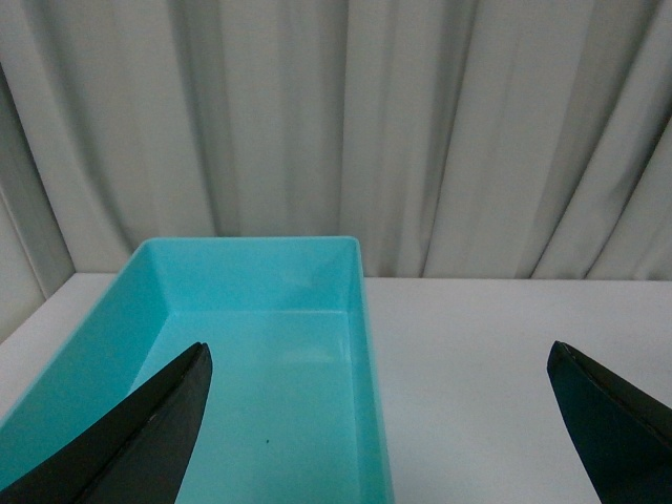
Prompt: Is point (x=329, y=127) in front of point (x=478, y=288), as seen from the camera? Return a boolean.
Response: True

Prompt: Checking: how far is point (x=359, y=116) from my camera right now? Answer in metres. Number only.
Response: 0.462

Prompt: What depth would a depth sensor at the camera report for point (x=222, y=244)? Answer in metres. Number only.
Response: 0.466

